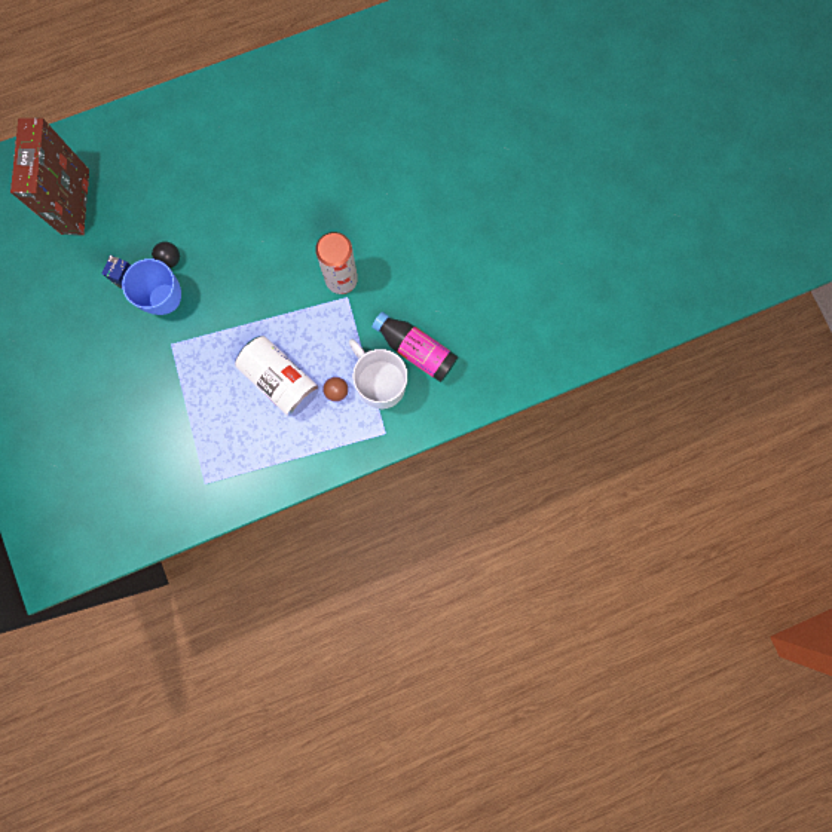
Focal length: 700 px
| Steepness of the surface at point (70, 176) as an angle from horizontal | 90 degrees |
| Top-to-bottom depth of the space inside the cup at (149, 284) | 7.4 centimetres |
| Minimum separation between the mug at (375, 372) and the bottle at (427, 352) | 1.5 centimetres |
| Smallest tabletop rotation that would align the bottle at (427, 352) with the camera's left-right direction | 35 degrees |
